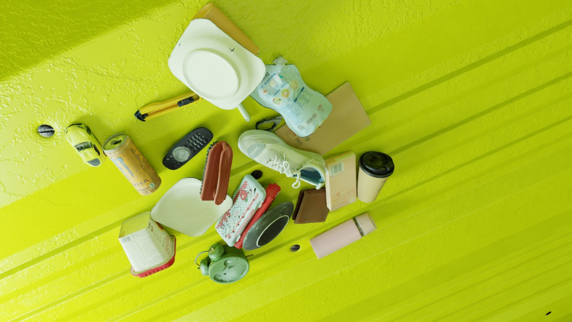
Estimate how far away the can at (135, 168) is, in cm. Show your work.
Edges: (109, 137), (155, 191)
Real size across the view ≈ 15.4 cm
Size in the image = √((155 − 109)² + (191 − 137)²) = 71 px
Focal length ≈ 410 px
Depth = focal length × real size / size in the image = 410 × 15.4 / 71 = 88.9 cm
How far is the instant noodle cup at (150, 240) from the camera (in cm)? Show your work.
Edges: (138, 214), (159, 271)
Real size across the view ≈ 14.9 cm
Size in the image = √((159 − 138)² + (271 − 214)²) = 61 px
Depth = focal length × real size / size in the image = 410 × 14.9 / 61 = 100.1 cm
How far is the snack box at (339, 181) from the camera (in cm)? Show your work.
Edges: (340, 154), (341, 207)
Real size across the view ≈ 14.2 cm
Size in the image = √((341 − 340)² + (207 − 154)²) = 53 px
Depth = focal length × real size / size in the image = 410 × 14.2 / 53 = 109.8 cm
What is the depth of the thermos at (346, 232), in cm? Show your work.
Edges: (313, 250), (373, 220)
Real size across the view ≈ 20.2 cm
Size in the image = √((373 − 313)² + (250 − 220)²) = 67 px
Depth = focal length × real size / size in the image = 410 × 20.2 / 67 = 123.6 cm
